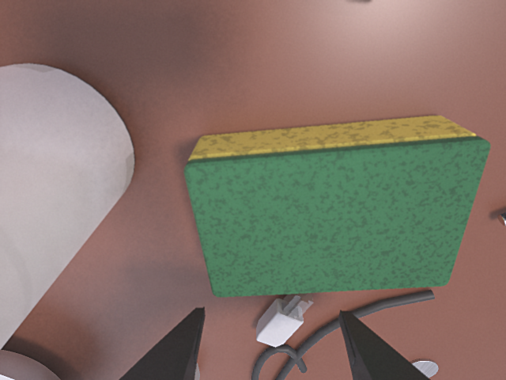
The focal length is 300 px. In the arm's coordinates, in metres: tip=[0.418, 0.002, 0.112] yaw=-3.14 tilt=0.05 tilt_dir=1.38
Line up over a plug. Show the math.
Plug: at (282, 318)
Going straight down, the gripper lands at: (270, 270)
Gap right in the image ≈ 0.008 m
Gap up in the image ≈ -0.026 m
Image right, in the arm's axes = (cos(yaw), sin(yaw)) = (cos(-3.14), sin(-3.14)) = (-1.000, -0.002)
Image up, in the arm's axes = (-sin(yaw), cos(yaw)) = (0.002, -1.000)
Move = gap right · image right + gap up · image up = 0.008 · (-1.000, -0.002) + (-0.026) · (0.002, -1.000) = (-0.008, 0.026) m
Target = tip + move = (0.418, 0.002) + (-0.008, 0.026) = (0.410, 0.028) m
Distance to move = √((-0.008)² + 0.026²) = 0.027 m
Lined up before moving (within 0.02 m)? 0.027 ≥ 0.02, so no
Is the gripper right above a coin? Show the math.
Coin: at (426, 366)
Going straight down, the gripper lands at: (270, 270)
Gap right in the image ≈ 0.111 m
Gap up in the image ≈ -0.084 m
Image right, in the arm's axes = (cos(yaw), sin(yaw)) = (cos(-3.14), sin(-3.14)) = (-1.000, -0.002)
Image up, in the arm's axes = (-sin(yaw), cos(yaw)) = (0.002, -1.000)
Move = gap right · image right + gap up · image up = 0.111 · (-1.000, -0.002) + (-0.084) · (0.002, -1.000) = (-0.111, 0.084) m
Target = tip + move = (0.418, 0.002) + (-0.111, 0.084) = (0.307, 0.086) m
Distance to move = √((-0.111)² + 0.084²) = 0.139 m
Lined up (within 0.02 m)? 0.139 ≥ 0.02, so no
